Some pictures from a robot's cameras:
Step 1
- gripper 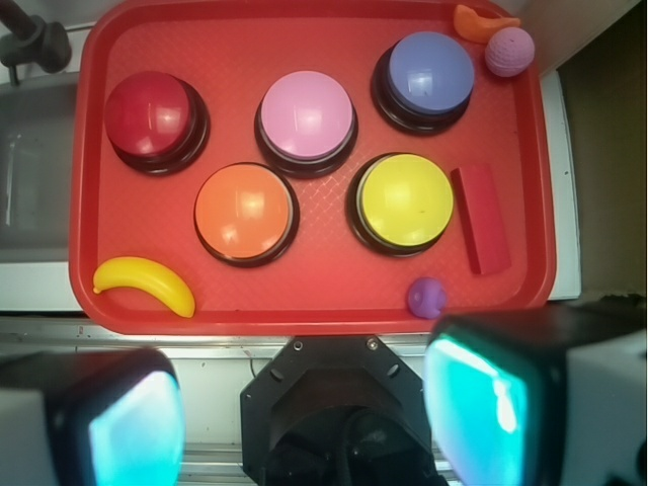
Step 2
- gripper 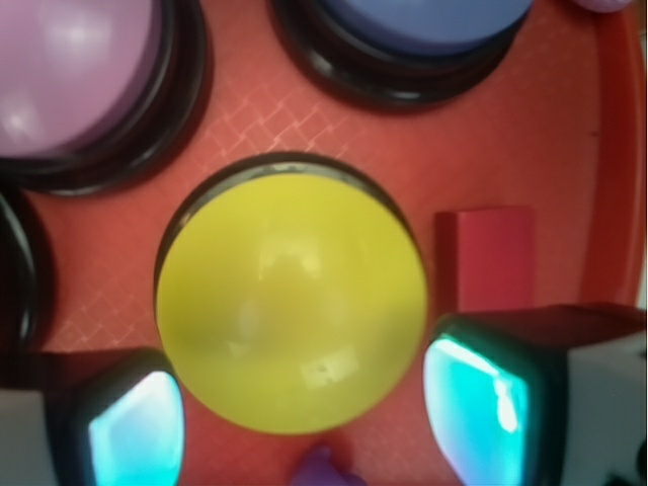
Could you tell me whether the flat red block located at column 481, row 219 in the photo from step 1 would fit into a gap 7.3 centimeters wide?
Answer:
Yes.
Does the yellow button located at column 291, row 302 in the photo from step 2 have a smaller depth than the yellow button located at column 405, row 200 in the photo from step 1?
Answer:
Yes.
